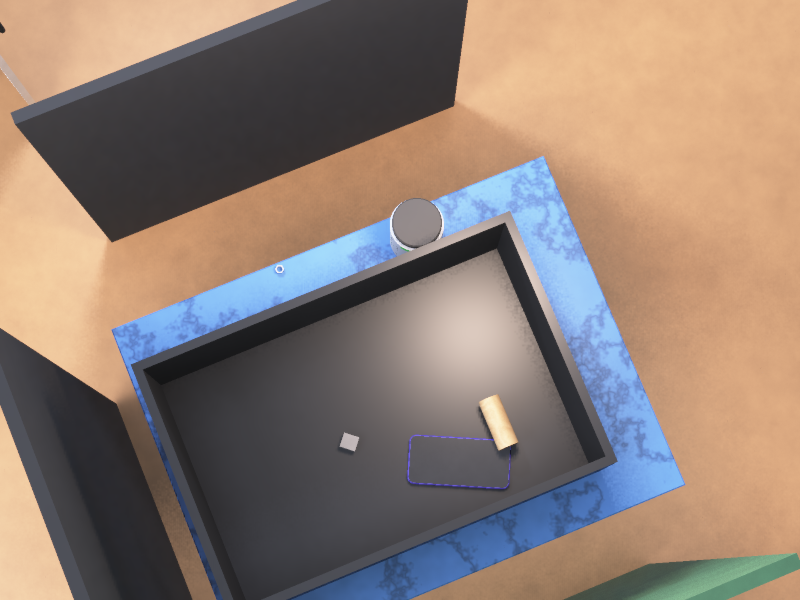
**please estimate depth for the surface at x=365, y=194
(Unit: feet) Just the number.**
13

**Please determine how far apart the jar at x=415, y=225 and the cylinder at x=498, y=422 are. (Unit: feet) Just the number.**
1

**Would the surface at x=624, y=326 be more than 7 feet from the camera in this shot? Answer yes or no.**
Yes.

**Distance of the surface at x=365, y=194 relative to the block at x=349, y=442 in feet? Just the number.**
3

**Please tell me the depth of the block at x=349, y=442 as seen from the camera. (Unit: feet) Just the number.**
9

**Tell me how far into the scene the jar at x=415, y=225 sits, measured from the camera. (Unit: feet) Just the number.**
9

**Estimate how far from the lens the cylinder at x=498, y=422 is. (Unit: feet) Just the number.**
9

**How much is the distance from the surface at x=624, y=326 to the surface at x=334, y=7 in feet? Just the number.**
4

